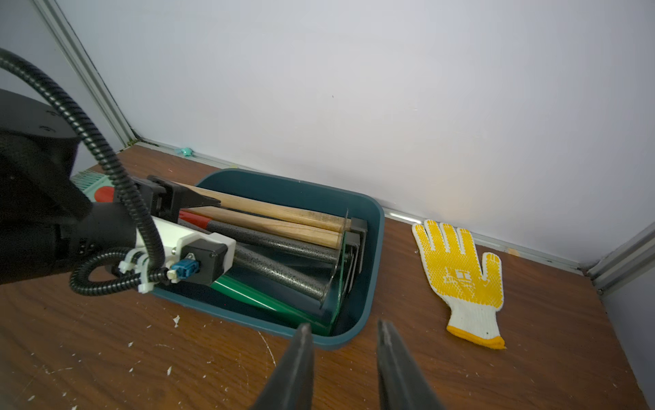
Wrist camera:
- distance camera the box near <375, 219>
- 15.6 in
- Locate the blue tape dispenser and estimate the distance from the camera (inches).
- The camera can't see the blue tape dispenser from here.
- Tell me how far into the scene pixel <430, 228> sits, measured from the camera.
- 17.8 in
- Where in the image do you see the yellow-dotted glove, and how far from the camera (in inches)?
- <457, 277>, 15.0 in
